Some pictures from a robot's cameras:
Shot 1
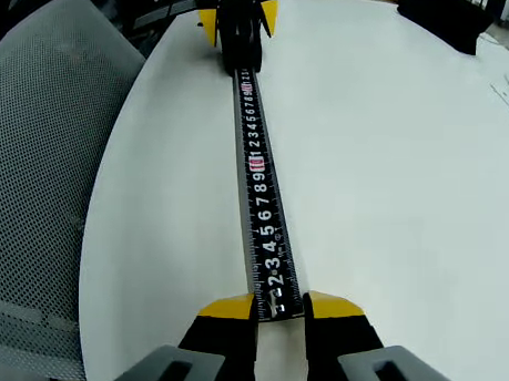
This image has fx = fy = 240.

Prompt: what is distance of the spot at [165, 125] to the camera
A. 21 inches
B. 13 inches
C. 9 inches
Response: C.

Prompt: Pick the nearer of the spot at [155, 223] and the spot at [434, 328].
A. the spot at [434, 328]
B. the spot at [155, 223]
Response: A.

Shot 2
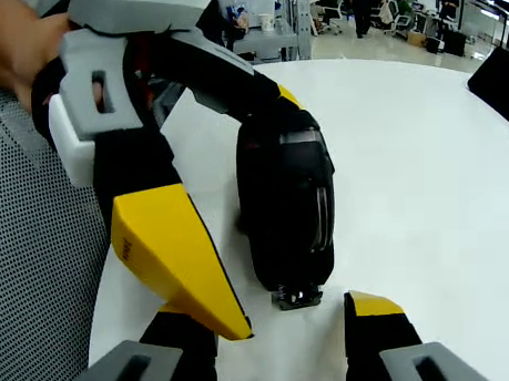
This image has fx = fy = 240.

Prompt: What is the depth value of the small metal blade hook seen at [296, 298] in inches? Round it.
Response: 5 inches.

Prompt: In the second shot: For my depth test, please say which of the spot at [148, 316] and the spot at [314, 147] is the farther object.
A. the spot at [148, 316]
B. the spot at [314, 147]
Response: A.

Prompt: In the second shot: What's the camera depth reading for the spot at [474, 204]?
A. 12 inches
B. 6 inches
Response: B.

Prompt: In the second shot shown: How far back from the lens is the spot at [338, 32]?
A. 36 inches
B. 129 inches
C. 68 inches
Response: B.

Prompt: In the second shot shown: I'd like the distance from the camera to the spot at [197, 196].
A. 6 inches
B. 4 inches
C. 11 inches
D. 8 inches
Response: D.

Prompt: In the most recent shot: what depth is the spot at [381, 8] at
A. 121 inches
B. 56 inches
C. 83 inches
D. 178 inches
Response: A.

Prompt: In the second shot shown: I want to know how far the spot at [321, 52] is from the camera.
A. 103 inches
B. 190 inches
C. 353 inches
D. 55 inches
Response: A.

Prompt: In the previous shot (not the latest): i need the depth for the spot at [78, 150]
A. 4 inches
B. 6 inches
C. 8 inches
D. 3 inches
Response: C.

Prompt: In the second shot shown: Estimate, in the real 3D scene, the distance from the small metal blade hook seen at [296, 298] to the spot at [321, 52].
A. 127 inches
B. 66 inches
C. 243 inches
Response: A.

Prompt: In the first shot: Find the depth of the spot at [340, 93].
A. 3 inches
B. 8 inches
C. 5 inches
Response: B.

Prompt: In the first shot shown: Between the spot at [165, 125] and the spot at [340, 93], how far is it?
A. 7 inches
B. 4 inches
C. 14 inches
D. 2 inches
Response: A.

